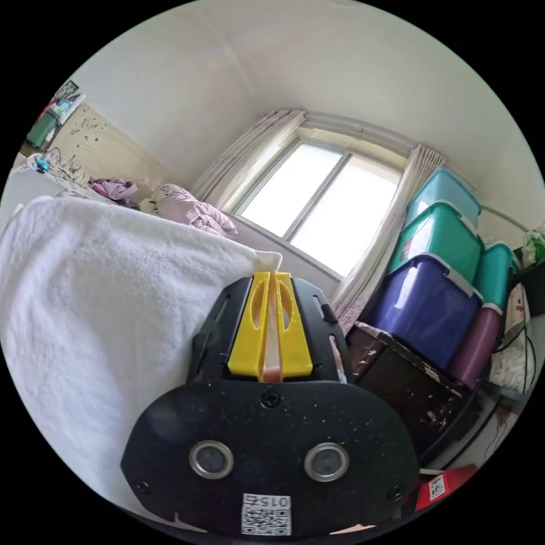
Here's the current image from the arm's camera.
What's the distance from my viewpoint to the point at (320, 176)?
182.3 centimetres, roughly.
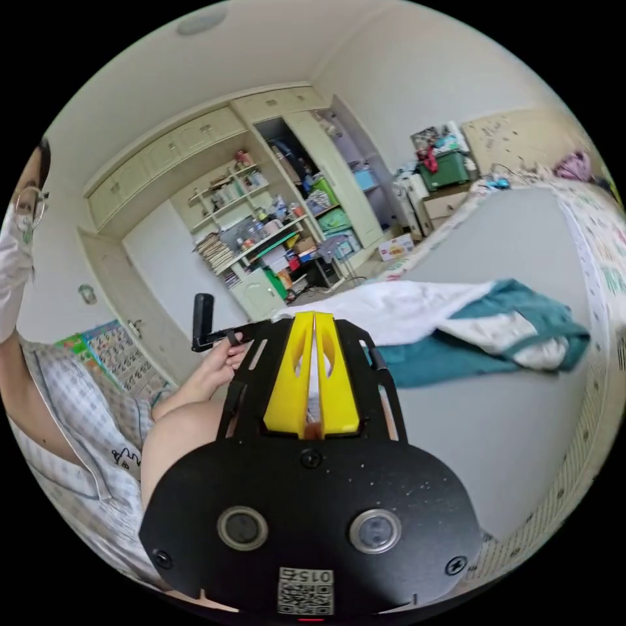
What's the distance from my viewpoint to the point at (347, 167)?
199.1 centimetres, roughly.
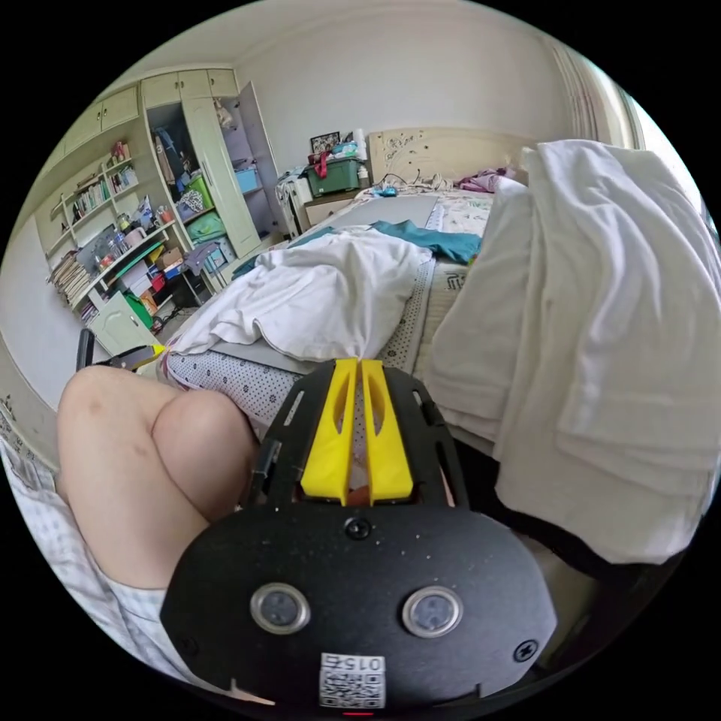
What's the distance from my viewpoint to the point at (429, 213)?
76.6 centimetres, roughly.
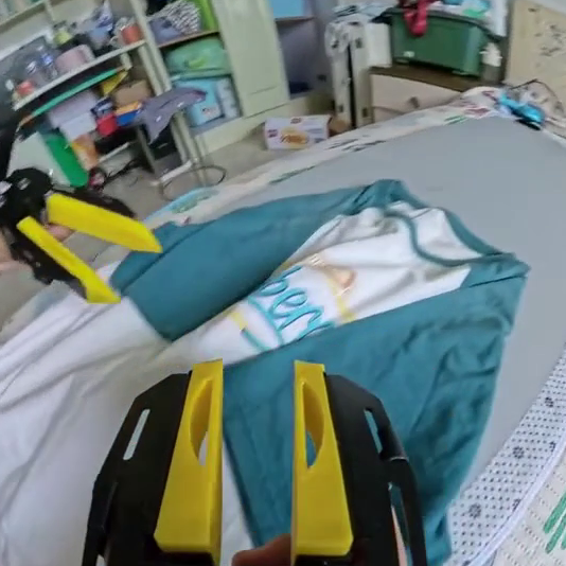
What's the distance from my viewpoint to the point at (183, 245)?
39.6 centimetres, roughly.
